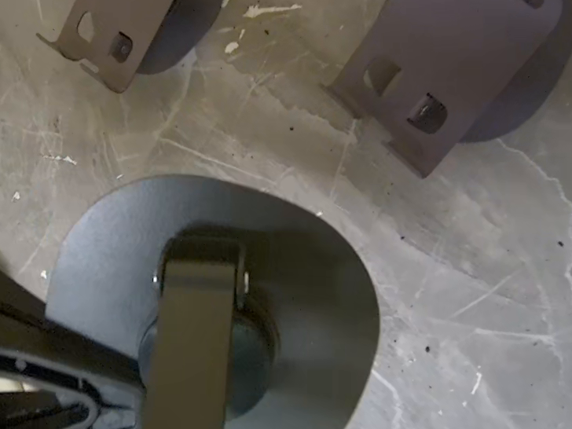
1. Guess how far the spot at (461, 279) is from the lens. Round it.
Close to 9 in.
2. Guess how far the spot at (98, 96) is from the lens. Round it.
Close to 12 in.
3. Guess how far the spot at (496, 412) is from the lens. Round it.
Close to 9 in.
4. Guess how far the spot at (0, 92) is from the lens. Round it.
Close to 13 in.
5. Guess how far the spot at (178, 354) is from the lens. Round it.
Close to 4 in.
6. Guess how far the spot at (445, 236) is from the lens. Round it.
Close to 9 in.
